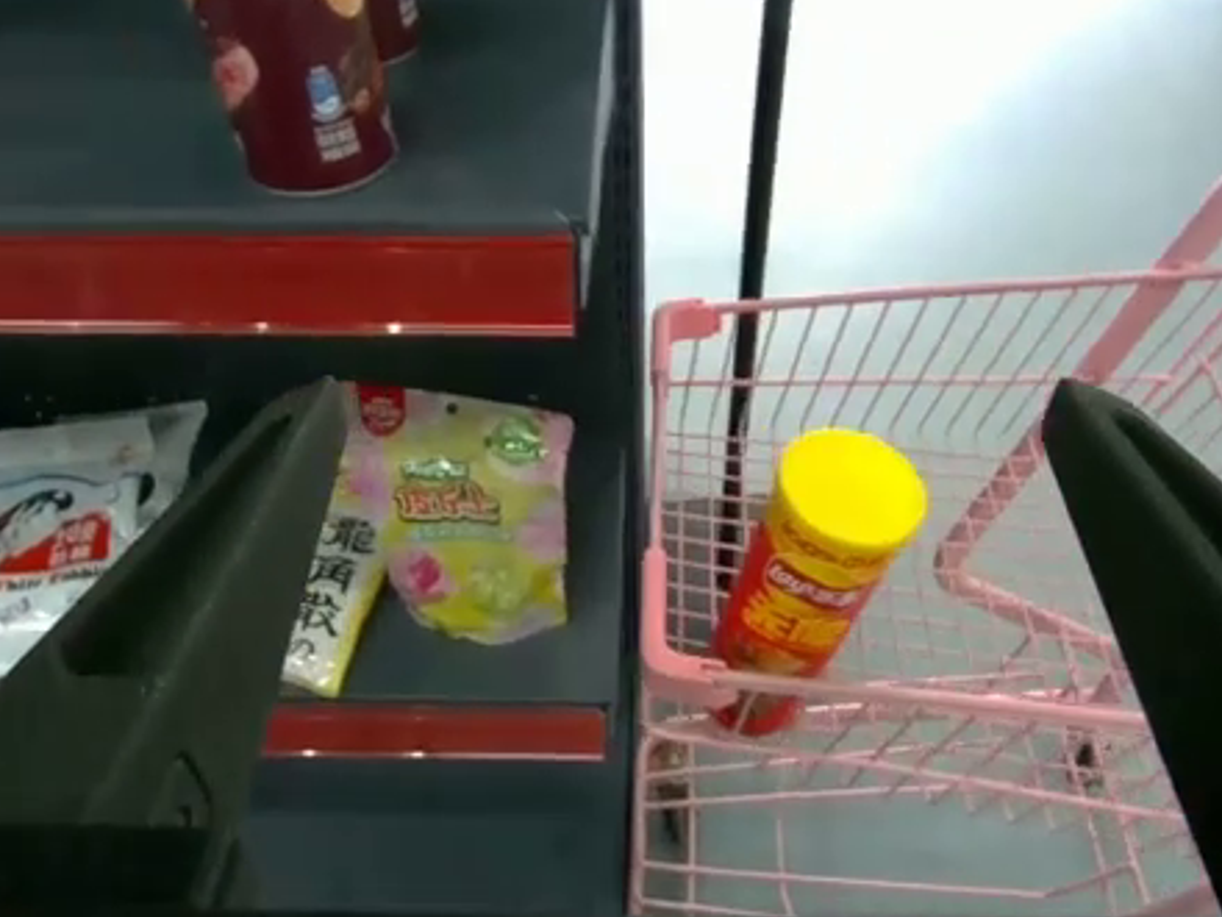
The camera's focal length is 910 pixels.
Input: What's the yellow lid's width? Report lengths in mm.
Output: 68 mm
